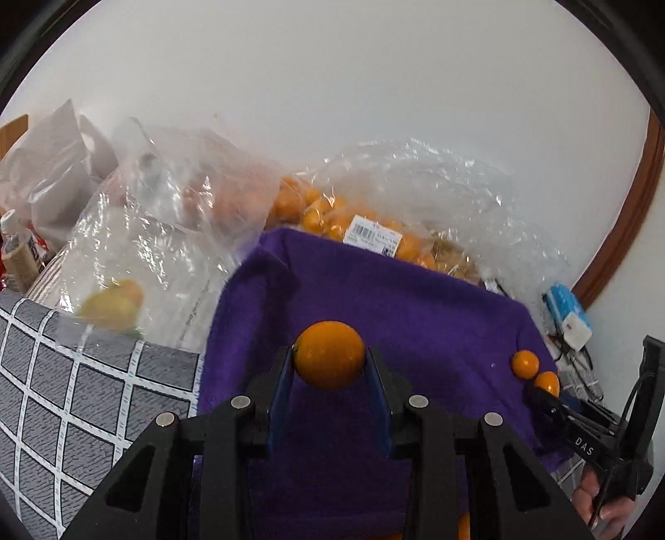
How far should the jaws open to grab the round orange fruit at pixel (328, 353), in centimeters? roughly 3.2 cm
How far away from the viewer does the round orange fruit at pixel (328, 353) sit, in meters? I'd say 0.107 m.
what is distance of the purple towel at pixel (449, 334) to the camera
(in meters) Its depth is about 0.229 m.
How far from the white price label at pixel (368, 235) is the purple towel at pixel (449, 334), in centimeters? About 13.4 cm, straight-line.
